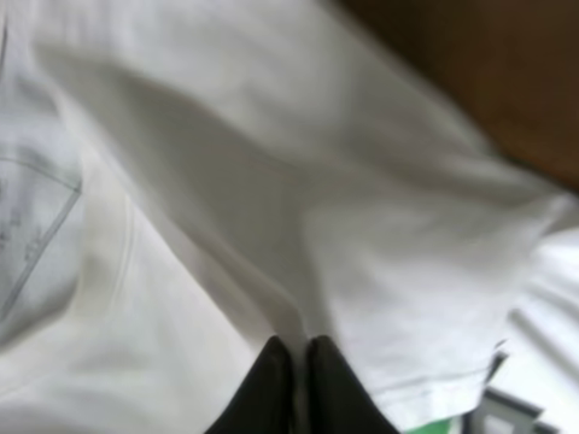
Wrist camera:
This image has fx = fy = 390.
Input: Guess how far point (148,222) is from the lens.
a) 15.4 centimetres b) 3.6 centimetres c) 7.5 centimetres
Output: a
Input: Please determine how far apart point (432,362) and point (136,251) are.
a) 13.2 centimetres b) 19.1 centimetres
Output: a
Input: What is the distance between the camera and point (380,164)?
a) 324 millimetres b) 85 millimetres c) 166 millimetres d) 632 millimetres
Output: c
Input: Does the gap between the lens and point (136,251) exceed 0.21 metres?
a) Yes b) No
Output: b
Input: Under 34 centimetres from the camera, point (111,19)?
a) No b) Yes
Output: b
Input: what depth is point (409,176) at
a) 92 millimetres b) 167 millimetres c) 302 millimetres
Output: b
